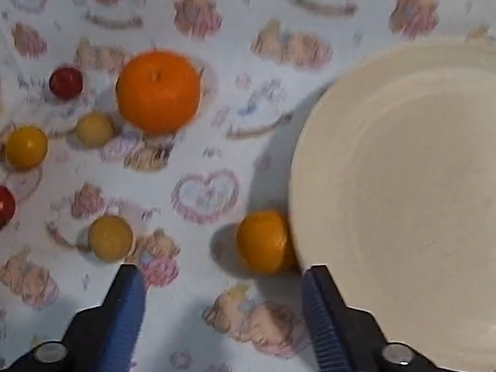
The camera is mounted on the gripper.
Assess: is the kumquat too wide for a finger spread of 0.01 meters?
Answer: Yes.
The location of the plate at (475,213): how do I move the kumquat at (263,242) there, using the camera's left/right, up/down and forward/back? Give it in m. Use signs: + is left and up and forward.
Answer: (-0.104, +0.009, +0.000)
